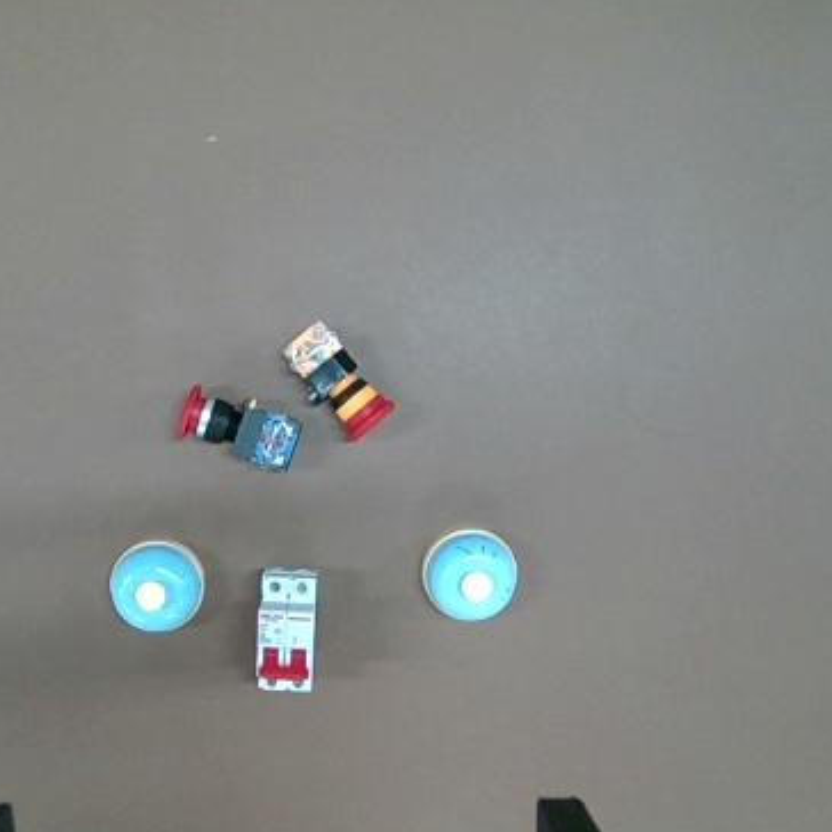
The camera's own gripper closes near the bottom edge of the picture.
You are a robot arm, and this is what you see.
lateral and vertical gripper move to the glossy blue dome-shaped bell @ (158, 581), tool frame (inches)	left by 3.9 / down by 1.8
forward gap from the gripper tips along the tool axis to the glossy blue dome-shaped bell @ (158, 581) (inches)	16.3
